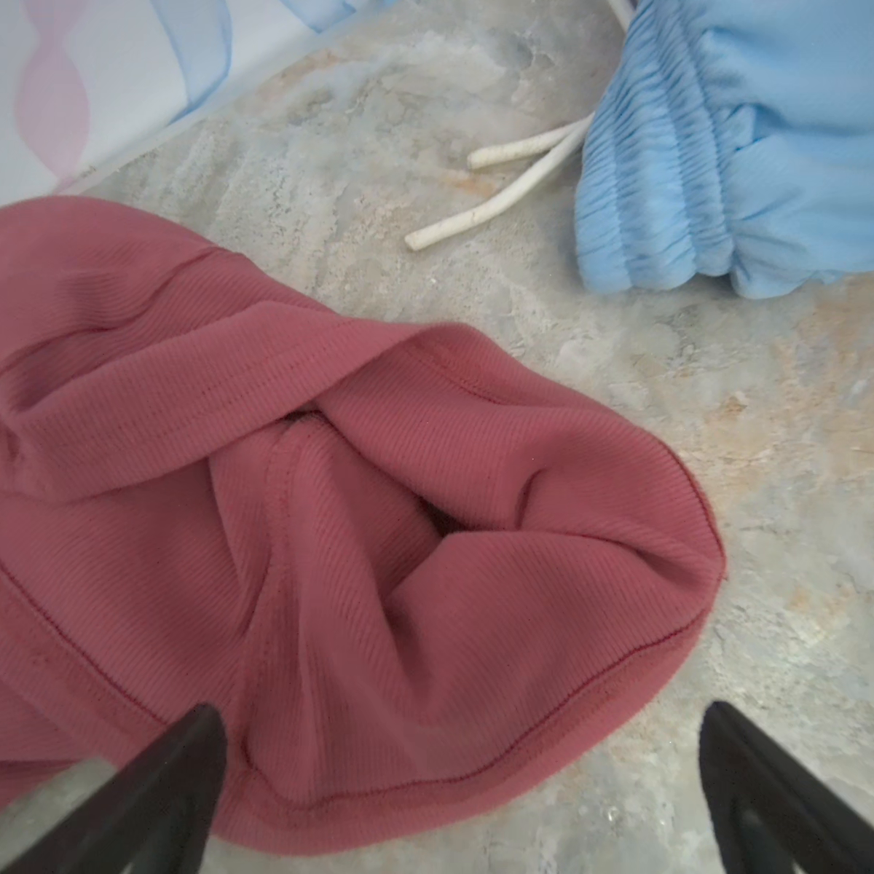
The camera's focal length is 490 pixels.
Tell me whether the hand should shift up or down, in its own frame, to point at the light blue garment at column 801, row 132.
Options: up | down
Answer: up
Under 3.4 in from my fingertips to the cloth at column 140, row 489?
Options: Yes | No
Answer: No
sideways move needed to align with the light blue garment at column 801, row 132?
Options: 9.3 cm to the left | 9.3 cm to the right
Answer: 9.3 cm to the right
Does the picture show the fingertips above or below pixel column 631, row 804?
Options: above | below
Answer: above
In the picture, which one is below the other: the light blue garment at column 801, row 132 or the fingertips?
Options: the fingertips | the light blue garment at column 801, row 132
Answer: the fingertips
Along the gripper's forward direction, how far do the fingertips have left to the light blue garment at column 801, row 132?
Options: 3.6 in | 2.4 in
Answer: 3.6 in
